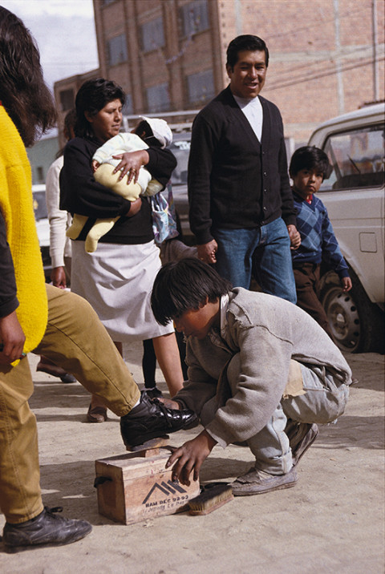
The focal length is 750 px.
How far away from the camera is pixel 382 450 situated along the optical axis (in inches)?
156

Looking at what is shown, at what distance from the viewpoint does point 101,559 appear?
2719mm

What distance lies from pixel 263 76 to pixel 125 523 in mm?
2675

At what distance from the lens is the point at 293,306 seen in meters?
3.35

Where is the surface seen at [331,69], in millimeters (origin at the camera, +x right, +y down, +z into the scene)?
(6403, -10019, 34531)

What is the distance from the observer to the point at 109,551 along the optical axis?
9.16ft

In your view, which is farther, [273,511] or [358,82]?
[358,82]

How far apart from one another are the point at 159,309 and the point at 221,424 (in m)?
0.55

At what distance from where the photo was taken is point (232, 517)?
3082 millimetres

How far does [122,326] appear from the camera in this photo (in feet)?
14.5

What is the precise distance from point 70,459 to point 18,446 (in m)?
1.40

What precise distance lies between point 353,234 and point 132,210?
2756mm

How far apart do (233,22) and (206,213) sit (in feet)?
101

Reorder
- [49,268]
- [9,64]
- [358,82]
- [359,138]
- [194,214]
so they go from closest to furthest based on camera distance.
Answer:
[9,64] → [194,214] → [359,138] → [49,268] → [358,82]

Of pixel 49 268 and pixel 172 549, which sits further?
pixel 49 268

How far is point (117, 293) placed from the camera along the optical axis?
4430 mm

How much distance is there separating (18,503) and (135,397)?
622mm

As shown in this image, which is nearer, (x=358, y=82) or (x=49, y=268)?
(x=49, y=268)

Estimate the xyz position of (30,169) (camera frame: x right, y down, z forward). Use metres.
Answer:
(-0.56, -0.41, 2.59)

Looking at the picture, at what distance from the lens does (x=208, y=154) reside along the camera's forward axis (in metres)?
4.27

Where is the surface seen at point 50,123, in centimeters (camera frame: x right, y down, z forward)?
(-53, -61, 277)

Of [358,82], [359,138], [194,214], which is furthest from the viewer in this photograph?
[358,82]

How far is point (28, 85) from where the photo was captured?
2.62 meters
